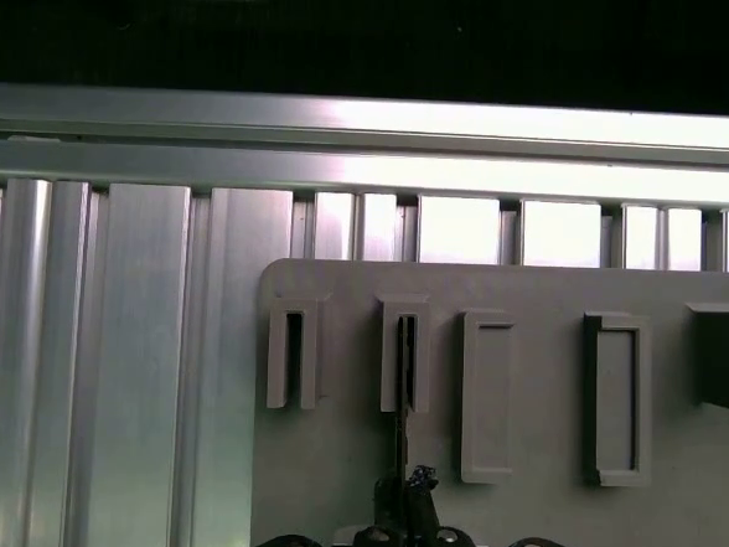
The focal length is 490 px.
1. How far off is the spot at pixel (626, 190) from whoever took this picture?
7.5 in.
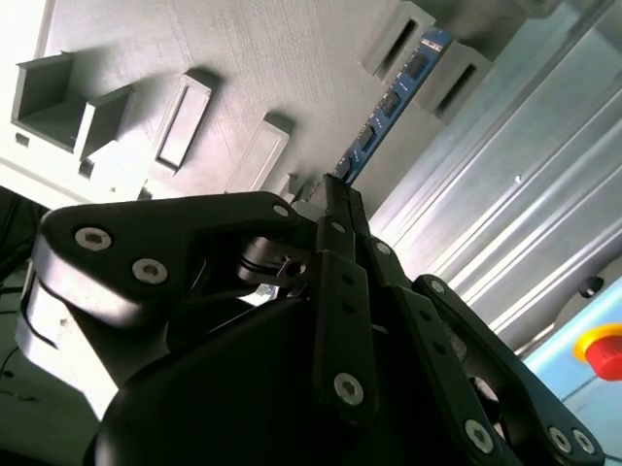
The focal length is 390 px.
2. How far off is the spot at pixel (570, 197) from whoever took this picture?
9.7 in.
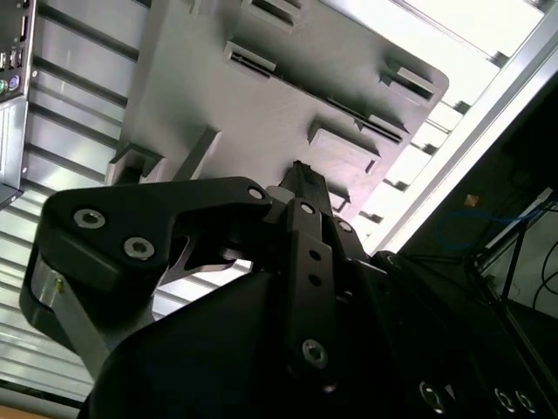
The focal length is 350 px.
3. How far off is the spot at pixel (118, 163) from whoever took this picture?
10.5 in.
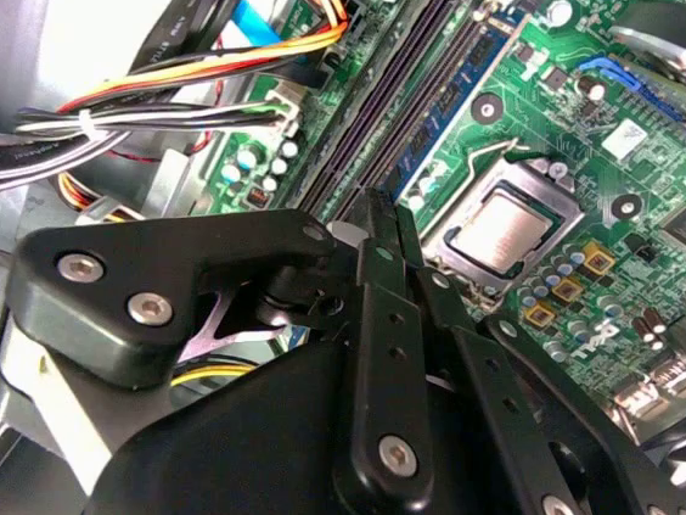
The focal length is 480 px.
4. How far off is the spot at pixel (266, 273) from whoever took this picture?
4.3 in.
